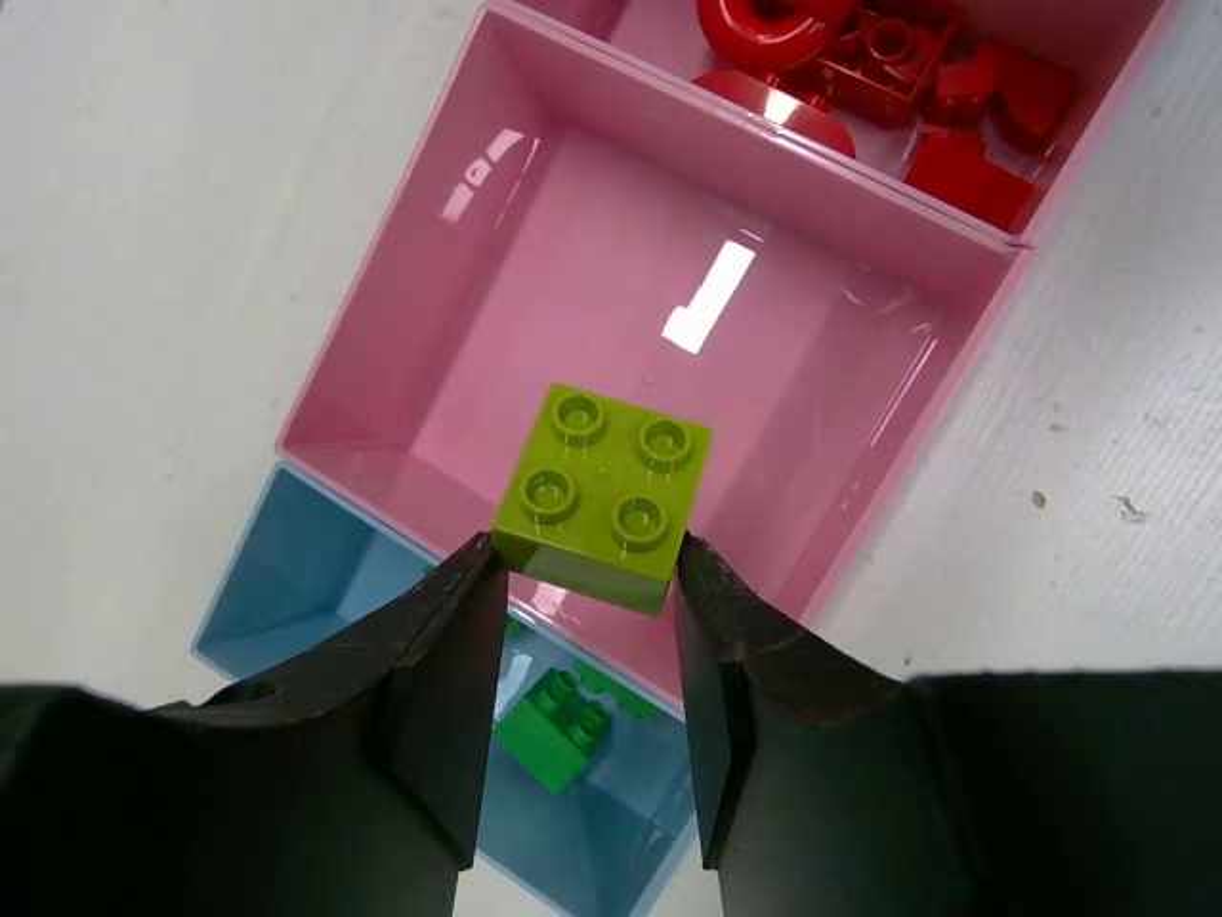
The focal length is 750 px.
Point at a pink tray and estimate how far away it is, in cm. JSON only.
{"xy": [600, 230], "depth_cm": 27.5}
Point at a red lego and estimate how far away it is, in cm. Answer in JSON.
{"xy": [1037, 94], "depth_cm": 22.8}
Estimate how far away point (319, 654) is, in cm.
8.8
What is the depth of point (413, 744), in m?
0.083
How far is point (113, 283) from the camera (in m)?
0.327
